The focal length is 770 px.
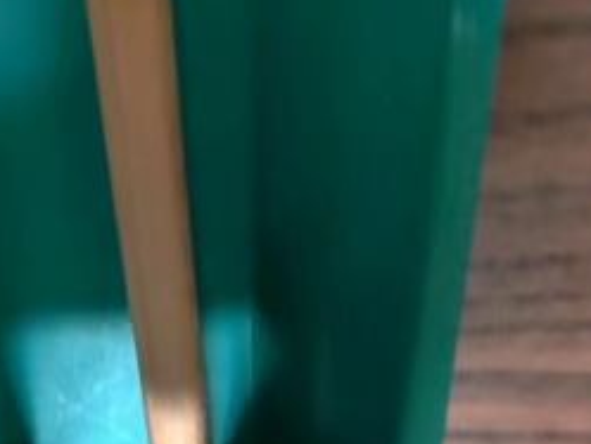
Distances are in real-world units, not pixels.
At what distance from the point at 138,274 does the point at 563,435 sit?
2.29 inches

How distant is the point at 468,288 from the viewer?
0.091m

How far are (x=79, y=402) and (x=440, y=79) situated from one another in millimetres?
54

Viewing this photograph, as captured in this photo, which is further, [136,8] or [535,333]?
[535,333]

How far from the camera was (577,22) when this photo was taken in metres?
0.079

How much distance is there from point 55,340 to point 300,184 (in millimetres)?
33

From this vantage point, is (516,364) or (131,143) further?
(516,364)

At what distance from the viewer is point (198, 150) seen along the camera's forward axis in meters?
0.078

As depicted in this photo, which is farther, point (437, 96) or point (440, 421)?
point (440, 421)

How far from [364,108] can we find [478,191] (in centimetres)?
1.6

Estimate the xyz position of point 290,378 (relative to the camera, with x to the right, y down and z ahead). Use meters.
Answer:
(-0.001, 0.018, 0.092)

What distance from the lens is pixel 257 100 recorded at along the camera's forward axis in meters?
0.076

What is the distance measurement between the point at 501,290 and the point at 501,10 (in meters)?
0.032

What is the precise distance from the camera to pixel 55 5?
0.068m

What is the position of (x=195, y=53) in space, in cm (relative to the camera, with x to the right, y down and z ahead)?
(-1.0, -1.6, 7.3)

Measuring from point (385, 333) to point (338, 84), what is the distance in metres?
0.030

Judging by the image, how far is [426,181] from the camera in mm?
82

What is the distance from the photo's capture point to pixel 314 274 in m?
0.086

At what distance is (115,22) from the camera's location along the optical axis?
0.067m

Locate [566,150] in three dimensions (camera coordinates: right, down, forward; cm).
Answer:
(2.6, -0.7, 8.5)

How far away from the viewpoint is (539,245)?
9.0 cm
